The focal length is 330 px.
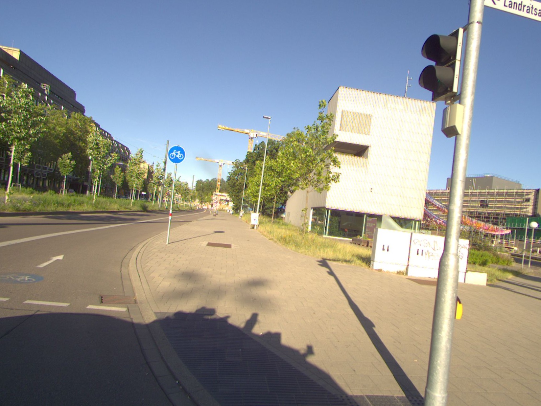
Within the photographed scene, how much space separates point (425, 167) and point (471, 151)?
103 feet

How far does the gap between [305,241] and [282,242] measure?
1.16 meters

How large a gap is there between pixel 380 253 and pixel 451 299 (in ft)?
10.4

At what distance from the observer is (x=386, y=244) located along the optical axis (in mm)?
10877

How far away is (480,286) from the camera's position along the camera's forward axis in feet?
34.6

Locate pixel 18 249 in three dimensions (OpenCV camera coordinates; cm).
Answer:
(-566, 102, 779)

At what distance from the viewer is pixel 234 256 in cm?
1018

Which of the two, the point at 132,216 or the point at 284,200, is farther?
the point at 284,200

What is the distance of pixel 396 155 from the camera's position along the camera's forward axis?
3091 centimetres

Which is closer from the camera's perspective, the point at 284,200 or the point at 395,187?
the point at 395,187

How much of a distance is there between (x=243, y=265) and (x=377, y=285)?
355 centimetres

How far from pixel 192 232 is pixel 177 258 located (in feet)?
31.3

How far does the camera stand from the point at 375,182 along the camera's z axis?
30740 mm

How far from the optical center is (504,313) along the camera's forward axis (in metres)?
6.89

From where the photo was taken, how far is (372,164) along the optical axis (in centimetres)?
3075

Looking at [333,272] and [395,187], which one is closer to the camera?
[333,272]

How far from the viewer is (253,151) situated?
68.7 m

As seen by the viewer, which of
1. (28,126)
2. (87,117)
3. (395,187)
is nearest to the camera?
(28,126)

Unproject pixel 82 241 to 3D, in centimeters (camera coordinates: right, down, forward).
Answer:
(-556, 111, 1018)

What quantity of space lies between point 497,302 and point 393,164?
79.6 feet

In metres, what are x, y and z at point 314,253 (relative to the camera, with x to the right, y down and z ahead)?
(1.79, 1.98, 13.49)

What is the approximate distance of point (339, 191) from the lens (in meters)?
30.6

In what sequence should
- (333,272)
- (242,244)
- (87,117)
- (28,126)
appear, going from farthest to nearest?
(87,117) > (28,126) > (242,244) > (333,272)
